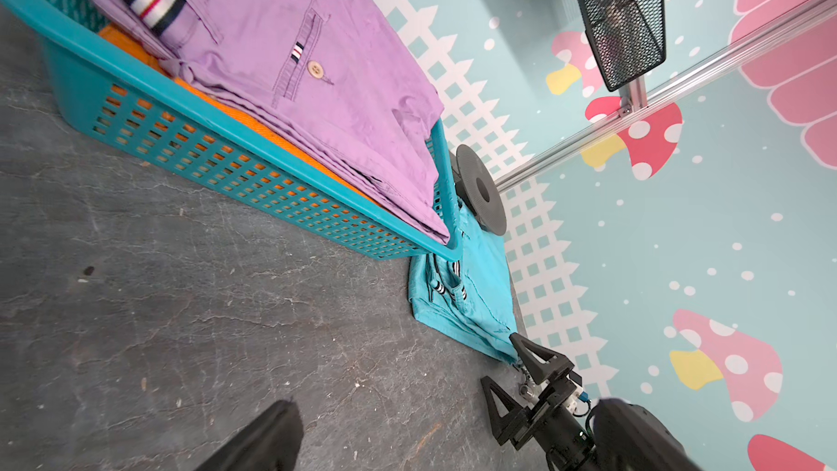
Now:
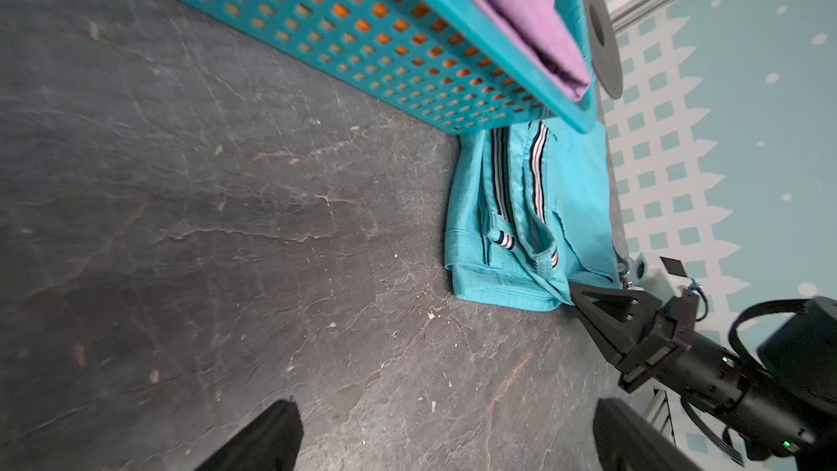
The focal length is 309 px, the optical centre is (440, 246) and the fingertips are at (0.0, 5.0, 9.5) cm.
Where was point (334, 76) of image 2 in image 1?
[303, 228]
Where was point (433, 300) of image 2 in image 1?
[359, 373]
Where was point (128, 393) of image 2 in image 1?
[163, 411]
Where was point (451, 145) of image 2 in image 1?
[377, 266]
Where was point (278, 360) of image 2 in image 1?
[250, 403]
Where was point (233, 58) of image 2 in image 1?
[247, 221]
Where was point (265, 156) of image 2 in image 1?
[258, 274]
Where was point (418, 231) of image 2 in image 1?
[350, 323]
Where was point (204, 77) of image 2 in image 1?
[230, 232]
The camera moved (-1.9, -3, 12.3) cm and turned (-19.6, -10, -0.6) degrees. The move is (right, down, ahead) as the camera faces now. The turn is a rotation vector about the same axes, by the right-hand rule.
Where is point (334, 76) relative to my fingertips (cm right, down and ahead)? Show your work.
Match in image 1: (303, 228)
Lens distortion: small, but non-square pixels can throw off triangulation
Depth by eye ≈ 19.2 cm
Right of the camera ≈ -6.6 cm
Down from the camera ≈ -9.8 cm
Offset = (right, down, depth) - fingertips = (-6.6, -9.8, 19.2) - (0.0, 5.0, 9.5) = (-6.6, -14.8, 9.7) cm
Between the fingers? no
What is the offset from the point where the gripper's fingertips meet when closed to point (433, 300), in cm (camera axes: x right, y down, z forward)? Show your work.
Match in image 1: (359, 373)
Lens distortion: small, but non-square pixels can throw off triangulation
Depth by eye ≈ 22.2 cm
Right of the camera ≈ -0.5 cm
Down from the camera ≈ 3.6 cm
Offset = (right, down, depth) - fingertips = (-0.5, 3.6, 22.2) - (0.0, 5.0, 9.5) = (-0.5, -1.4, 12.7) cm
Between the fingers? no
